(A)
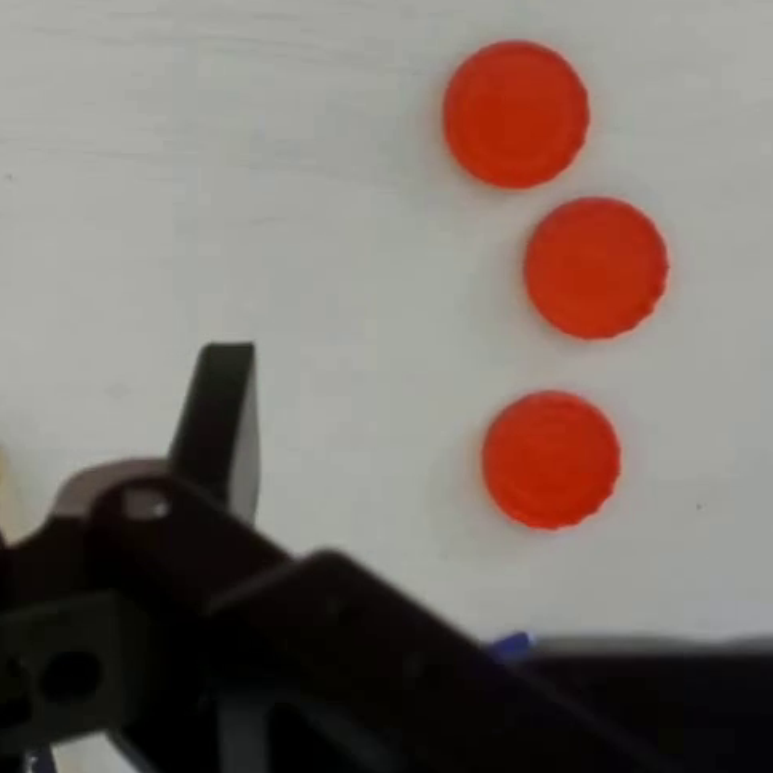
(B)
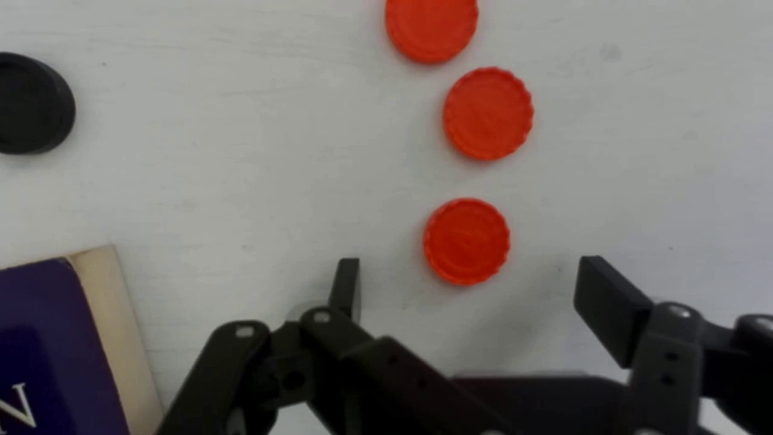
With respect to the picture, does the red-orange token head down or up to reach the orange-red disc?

up

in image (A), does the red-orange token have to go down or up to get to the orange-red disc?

down

